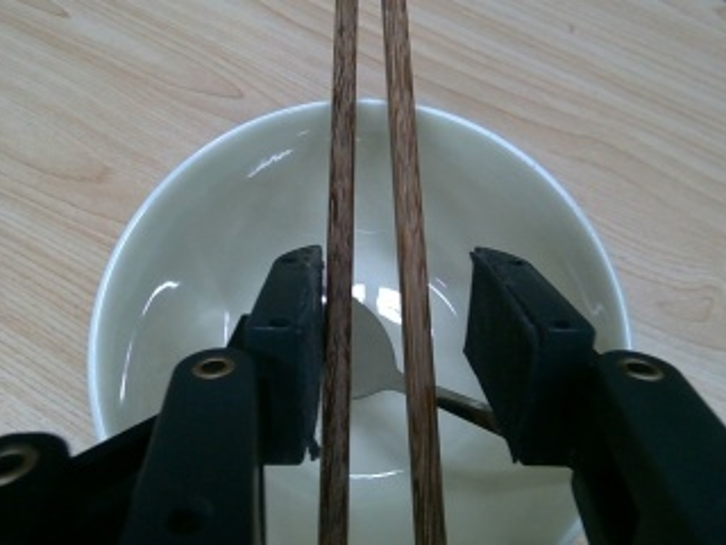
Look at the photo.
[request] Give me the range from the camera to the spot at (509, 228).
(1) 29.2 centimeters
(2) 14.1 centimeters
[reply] 2
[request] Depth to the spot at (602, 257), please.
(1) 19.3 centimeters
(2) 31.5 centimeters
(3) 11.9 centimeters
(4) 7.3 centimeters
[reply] 3
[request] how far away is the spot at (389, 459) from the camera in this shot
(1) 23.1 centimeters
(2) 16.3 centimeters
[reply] 2
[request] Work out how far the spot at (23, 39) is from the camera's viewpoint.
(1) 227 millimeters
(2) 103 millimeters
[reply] 1
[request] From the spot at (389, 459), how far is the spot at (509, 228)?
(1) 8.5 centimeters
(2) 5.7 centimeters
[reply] 1
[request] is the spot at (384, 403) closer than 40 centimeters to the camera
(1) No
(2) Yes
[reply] 2
